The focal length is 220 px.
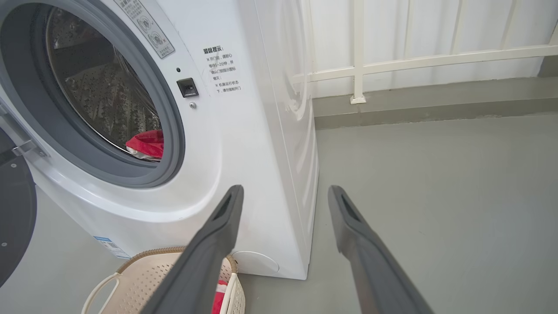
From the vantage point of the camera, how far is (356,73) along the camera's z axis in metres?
0.956

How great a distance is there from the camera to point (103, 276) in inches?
23.85

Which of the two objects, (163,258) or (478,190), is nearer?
(163,258)

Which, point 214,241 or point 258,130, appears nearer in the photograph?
point 214,241

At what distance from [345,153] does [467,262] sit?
490 mm

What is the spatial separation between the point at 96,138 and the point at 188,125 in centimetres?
29.9

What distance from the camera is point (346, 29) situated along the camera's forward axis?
2.965 ft

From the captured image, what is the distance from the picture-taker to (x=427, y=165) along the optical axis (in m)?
0.694

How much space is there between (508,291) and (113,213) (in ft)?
2.651

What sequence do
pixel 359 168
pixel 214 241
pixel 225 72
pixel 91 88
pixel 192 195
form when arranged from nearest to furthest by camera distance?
1. pixel 214 241
2. pixel 225 72
3. pixel 192 195
4. pixel 91 88
5. pixel 359 168

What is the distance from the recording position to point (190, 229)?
422 mm

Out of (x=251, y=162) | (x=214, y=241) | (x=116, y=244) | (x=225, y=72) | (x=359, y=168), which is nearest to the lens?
(x=214, y=241)

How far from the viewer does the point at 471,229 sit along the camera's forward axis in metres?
0.490

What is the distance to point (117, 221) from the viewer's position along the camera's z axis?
475 mm

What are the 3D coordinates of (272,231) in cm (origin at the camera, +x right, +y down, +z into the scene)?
(-0.9, 12.5, 36.5)

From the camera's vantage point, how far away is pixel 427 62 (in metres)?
0.890

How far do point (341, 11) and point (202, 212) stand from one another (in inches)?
37.46

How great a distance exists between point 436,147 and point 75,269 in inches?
50.20

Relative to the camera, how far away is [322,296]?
446mm

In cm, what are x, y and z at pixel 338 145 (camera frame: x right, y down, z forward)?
(25.2, -5.6, 89.4)

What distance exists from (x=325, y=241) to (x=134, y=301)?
46.5 cm

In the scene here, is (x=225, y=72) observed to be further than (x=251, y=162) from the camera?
No

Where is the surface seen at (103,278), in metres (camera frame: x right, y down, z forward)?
(-0.511, 0.348, 0.602)
